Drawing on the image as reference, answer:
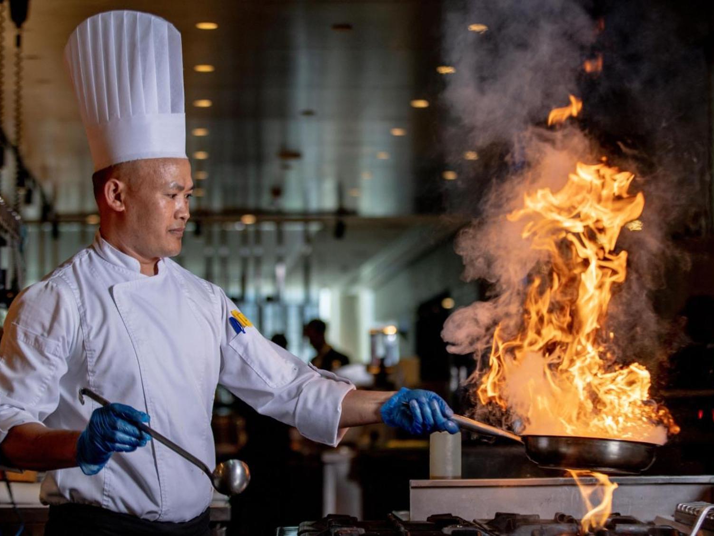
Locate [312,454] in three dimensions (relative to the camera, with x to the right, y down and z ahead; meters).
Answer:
(-0.33, 1.40, 6.82)

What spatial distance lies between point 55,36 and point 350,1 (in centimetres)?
219

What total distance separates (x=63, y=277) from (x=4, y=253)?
9.27 m

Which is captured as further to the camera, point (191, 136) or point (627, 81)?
point (191, 136)

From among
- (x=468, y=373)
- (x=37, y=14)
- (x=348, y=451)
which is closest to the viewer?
(x=37, y=14)

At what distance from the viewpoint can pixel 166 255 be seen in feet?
7.15

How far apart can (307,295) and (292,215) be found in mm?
4845

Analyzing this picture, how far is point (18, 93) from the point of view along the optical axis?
20.8 ft

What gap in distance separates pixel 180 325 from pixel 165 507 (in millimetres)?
421

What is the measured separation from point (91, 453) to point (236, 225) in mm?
12595

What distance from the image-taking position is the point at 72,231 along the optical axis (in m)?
14.8

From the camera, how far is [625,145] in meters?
4.92

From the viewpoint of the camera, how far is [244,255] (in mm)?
17238

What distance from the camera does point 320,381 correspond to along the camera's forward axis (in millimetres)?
2306

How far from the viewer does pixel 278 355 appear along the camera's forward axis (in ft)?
7.73

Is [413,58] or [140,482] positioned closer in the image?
[140,482]

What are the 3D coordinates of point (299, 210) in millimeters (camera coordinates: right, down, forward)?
(-836, -826, 13164)

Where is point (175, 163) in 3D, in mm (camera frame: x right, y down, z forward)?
(-431, -249, 2166)

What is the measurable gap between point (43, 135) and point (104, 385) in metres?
7.65

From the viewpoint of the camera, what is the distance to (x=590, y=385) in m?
2.99

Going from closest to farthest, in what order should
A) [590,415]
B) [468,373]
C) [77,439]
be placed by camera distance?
[77,439]
[590,415]
[468,373]

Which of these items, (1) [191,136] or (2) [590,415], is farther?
(1) [191,136]

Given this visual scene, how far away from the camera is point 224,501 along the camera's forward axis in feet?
10.8
